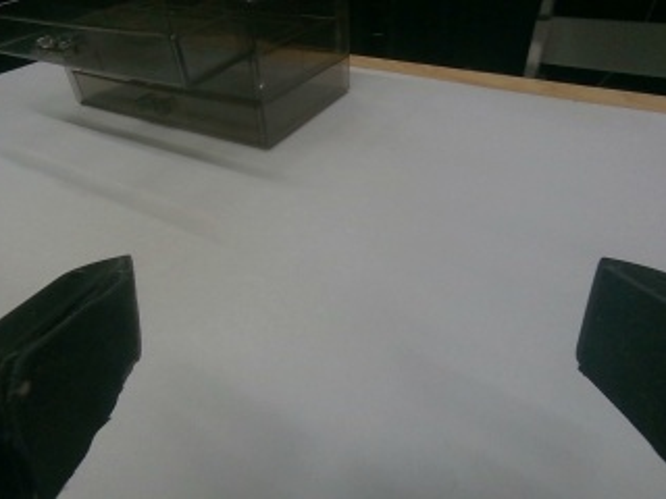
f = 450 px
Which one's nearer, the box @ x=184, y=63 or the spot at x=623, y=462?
the spot at x=623, y=462
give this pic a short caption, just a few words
open gripper over a white tabletop
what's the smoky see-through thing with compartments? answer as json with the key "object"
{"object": "drawer organizer"}
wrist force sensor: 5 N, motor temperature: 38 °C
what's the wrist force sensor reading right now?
the wrist force sensor reads 5 N.
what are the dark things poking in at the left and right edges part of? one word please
gripper
